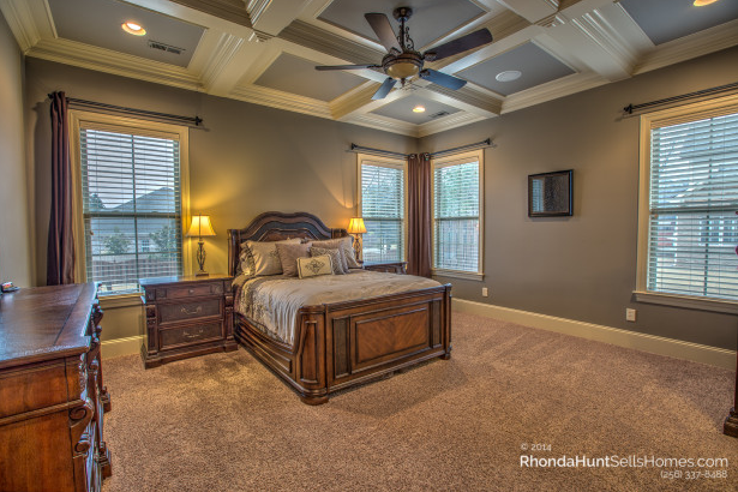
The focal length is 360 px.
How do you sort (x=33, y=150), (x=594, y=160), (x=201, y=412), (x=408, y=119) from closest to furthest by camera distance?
(x=201, y=412), (x=33, y=150), (x=594, y=160), (x=408, y=119)

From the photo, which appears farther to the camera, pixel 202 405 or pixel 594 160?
pixel 594 160

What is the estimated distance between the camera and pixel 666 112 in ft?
11.4

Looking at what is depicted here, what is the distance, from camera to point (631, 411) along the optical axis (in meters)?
2.49

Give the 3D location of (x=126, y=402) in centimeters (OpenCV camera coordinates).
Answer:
(-180, 116, 266)

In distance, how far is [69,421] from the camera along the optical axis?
115cm

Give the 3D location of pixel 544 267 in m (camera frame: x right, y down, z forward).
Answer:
(2.20, 0.26, 4.50)

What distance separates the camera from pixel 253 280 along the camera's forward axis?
3.73m

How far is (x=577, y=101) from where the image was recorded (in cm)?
411

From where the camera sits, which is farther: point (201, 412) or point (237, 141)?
point (237, 141)

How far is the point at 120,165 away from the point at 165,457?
9.46ft

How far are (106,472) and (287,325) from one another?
132 centimetres

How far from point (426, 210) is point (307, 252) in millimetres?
2425

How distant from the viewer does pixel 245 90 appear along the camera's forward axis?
4182 mm

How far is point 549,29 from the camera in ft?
9.30

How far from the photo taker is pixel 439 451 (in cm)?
205

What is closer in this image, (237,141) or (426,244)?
(237,141)

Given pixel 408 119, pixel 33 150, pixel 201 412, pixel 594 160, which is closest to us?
pixel 201 412

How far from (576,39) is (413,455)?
3.38m

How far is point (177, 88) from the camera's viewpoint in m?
3.88

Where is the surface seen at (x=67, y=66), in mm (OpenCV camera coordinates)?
(-2789, -1661, 3307)

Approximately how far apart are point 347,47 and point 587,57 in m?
2.19

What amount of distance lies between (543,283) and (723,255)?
5.50 ft
